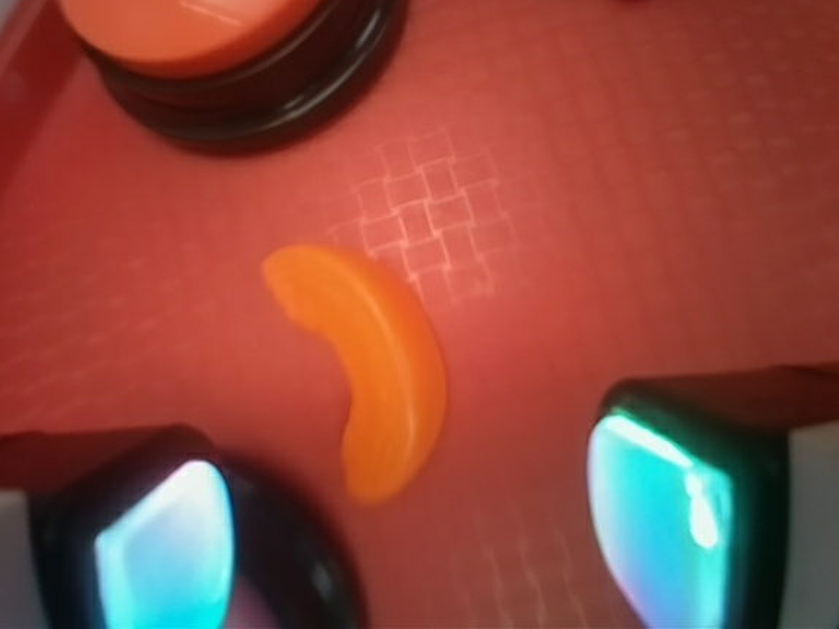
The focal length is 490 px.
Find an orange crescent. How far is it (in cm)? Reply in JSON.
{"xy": [369, 366], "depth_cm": 10.9}
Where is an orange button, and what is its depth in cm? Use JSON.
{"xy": [221, 3], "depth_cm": 9.5}
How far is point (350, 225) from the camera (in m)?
0.122
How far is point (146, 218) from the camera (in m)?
0.127
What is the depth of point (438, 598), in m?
0.113
